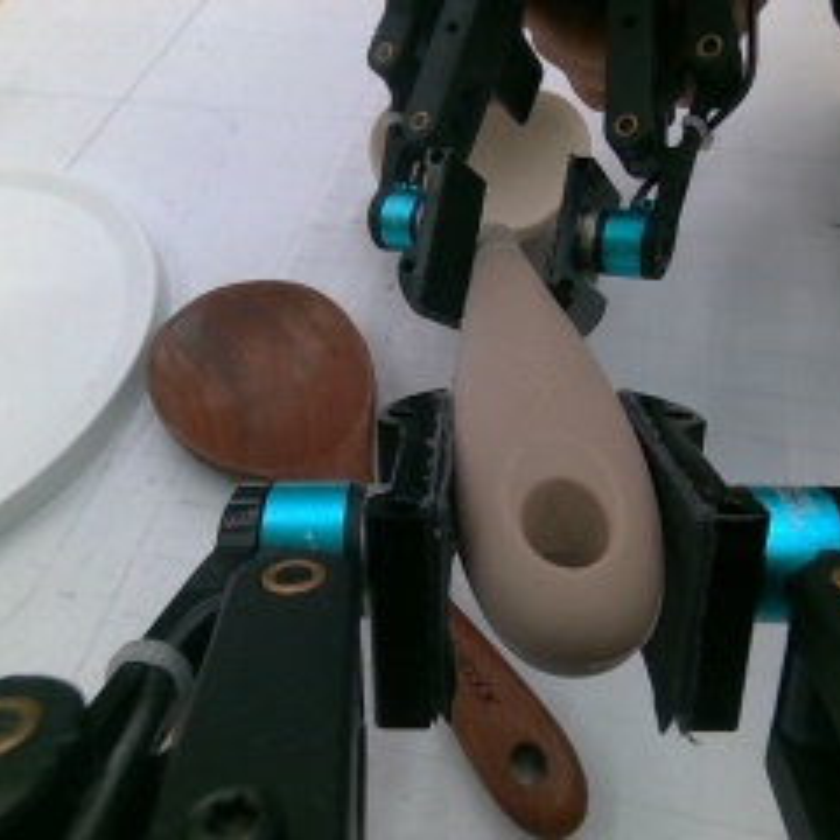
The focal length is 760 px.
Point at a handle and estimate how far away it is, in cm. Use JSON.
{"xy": [558, 516], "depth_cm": 8.4}
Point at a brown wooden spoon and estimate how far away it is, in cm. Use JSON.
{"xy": [260, 358], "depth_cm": 27.2}
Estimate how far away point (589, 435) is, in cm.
8.8
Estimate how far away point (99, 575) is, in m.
0.235
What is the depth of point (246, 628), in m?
0.061
